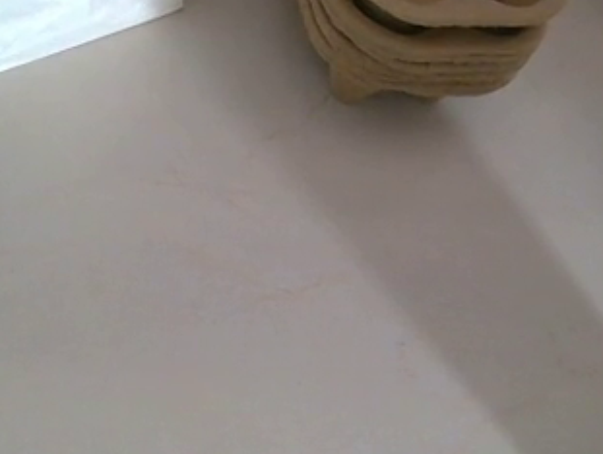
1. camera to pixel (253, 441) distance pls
Approximately 28.4 centimetres
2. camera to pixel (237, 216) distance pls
Approximately 32.2 centimetres
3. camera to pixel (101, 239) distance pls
Approximately 30.2 centimetres
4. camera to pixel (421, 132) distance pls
Approximately 36.8 centimetres
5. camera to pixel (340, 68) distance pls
Approximately 32.0 centimetres
